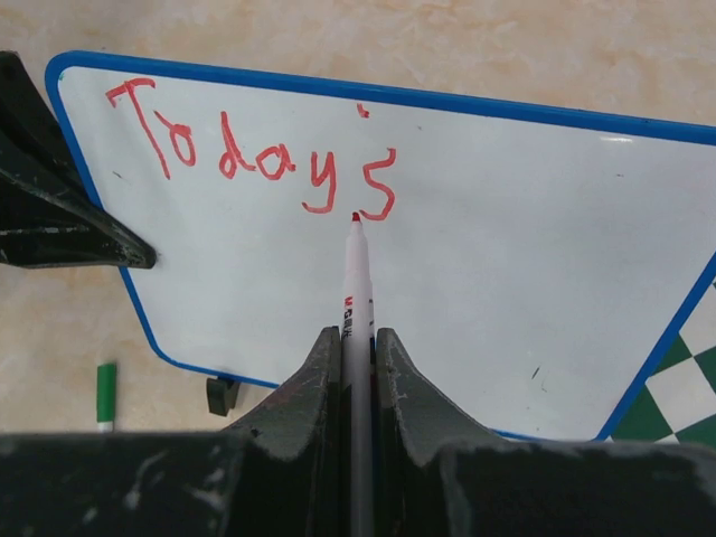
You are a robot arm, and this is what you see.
Looking at this photo, is the point at column 710, row 233 farther from the camera than the point at column 671, row 83? Yes or no?
no
Is the point at column 545, row 45 in front of the point at column 182, row 107, as seen from the camera? Yes or no?
no
How far from the point at column 182, row 107 is the point at column 304, row 349? Give it in inches.
I get 6 inches.
The point at column 283, row 106 further away than the point at column 304, row 349? Yes or no?
no
Tell me the distance from the viewpoint to the point at column 68, row 297. Give it in inches.
Close to 15 inches.
